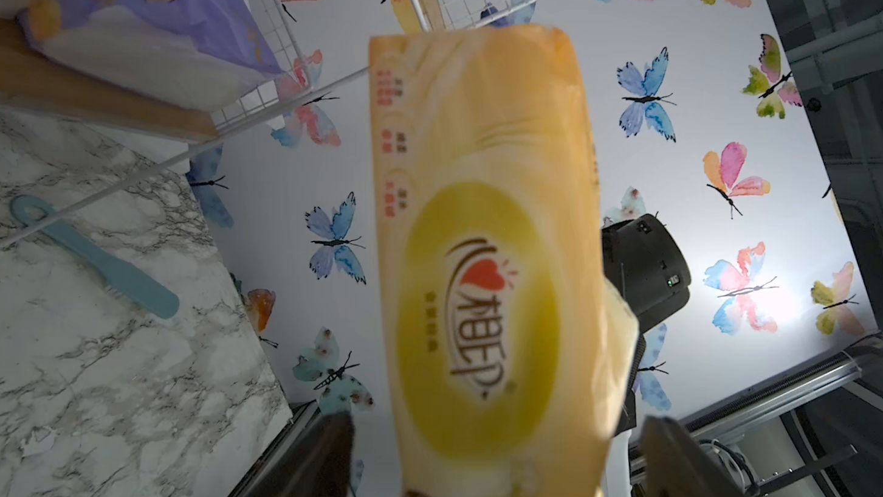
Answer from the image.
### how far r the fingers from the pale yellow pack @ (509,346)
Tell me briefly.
That's about 3.1 centimeters.

